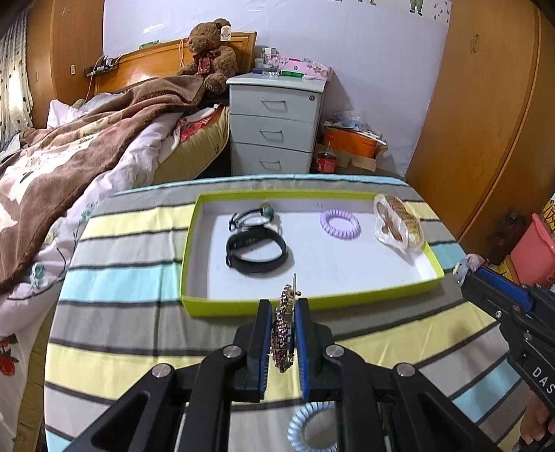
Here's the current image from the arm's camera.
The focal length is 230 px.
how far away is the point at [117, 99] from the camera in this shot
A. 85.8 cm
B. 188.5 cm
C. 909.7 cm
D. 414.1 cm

A

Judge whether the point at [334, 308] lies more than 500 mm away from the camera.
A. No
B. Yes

A

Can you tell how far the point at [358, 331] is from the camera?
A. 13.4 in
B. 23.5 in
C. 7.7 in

C

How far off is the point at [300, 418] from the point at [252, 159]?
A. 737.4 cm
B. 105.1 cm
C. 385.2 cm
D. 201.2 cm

B

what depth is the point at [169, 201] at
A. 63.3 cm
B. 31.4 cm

B

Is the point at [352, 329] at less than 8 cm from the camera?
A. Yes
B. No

B

